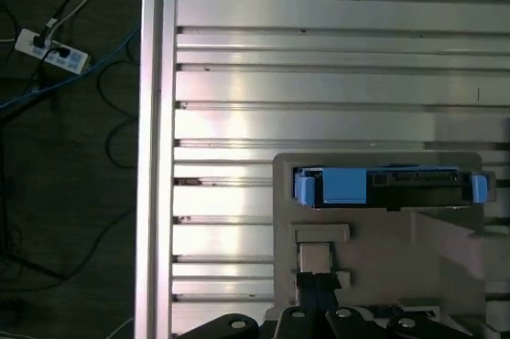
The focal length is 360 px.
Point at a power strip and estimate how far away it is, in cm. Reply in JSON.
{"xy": [76, 61], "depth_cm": 118.5}
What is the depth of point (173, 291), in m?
0.371
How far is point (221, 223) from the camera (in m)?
0.375
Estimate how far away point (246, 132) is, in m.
0.379
